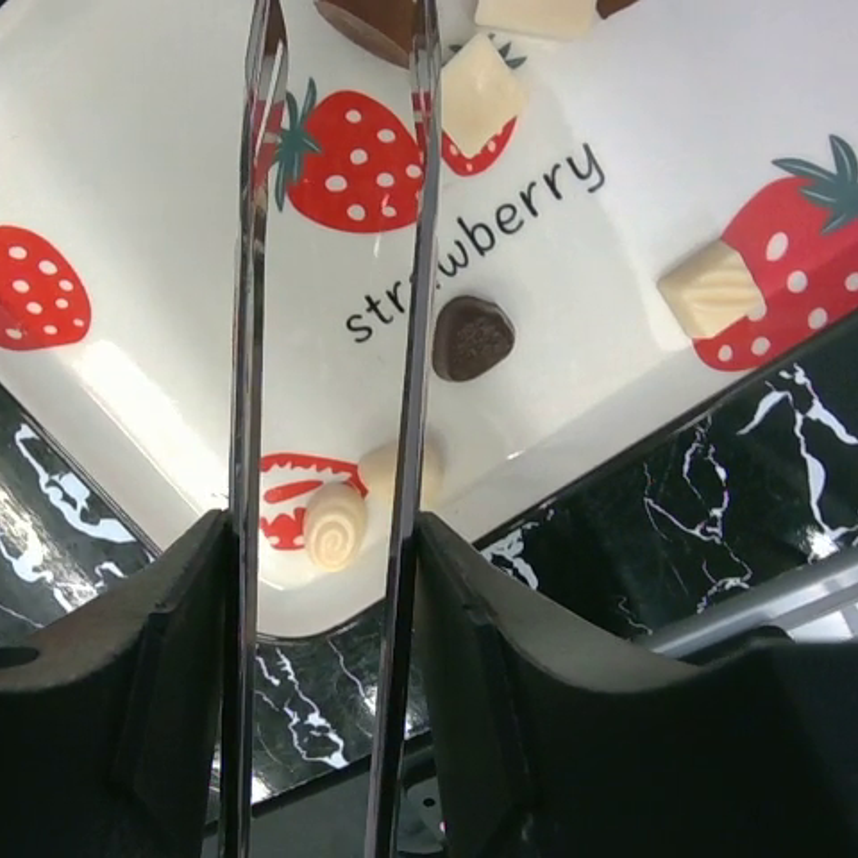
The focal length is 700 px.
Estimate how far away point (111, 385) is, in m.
0.28
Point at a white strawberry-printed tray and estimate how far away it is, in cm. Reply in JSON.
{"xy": [49, 188], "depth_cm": 25.5}
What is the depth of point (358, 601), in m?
0.30
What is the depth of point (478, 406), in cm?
28.0
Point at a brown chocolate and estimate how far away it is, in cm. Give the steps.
Location: (474, 335)
Edges: (473, 297), (473, 378)
Size in pixels = 378 - 297 = 81 px
Physical size ~ 3.0 cm
Distance = focal length * physical size / size in pixels = 700 * 3.0 / 81 = 25.9 cm
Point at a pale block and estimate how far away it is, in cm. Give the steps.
Location: (708, 290)
Edges: (690, 256), (729, 324)
Size in pixels = sqrt((729 - 690)**2 + (324 - 256)**2) = 78 px
Physical size ~ 2.9 cm
Distance = focal length * physical size / size in pixels = 700 * 2.9 / 78 = 26.0 cm
